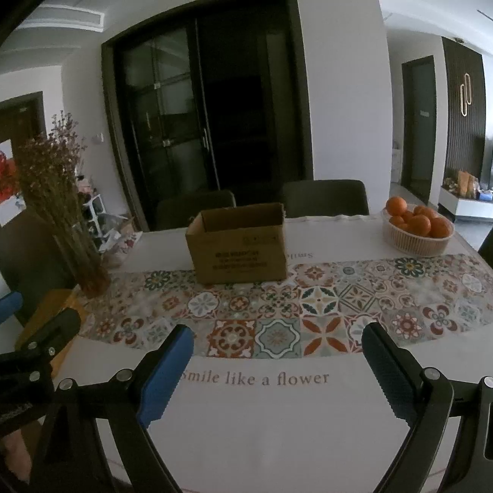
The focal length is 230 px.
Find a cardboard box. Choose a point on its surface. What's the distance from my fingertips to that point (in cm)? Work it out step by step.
Where the fingertips would meet: at (278, 325), depth ≈ 12.9 cm
Cardboard box: at (234, 244), depth ≈ 52.5 cm
Ahead = object depth − fingertip depth = 52.5 − 12.9 = 39.6 cm
Right of the fingertips ≈ -9.8 cm
Down from the fingertips ≈ -7.6 cm
Distance = √(ahead² + right² + down²) = √(39.6² + (-9.8)² + (-7.6)²) = 41.5 cm
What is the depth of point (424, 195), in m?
2.73
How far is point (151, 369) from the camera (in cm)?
7.6
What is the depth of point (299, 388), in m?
0.35
